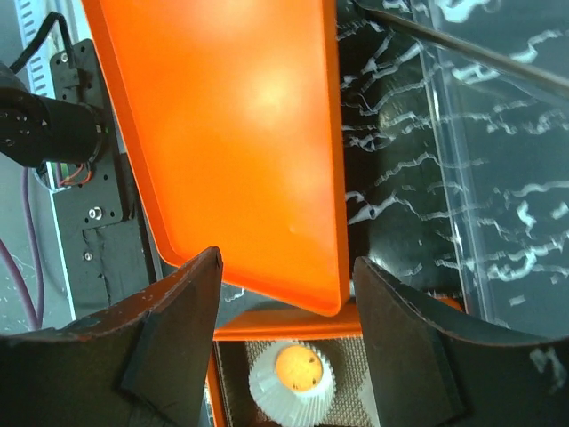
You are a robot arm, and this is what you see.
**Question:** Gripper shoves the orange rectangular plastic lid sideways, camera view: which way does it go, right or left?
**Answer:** Left.

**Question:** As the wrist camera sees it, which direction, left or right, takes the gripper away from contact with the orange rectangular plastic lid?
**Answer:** Right.

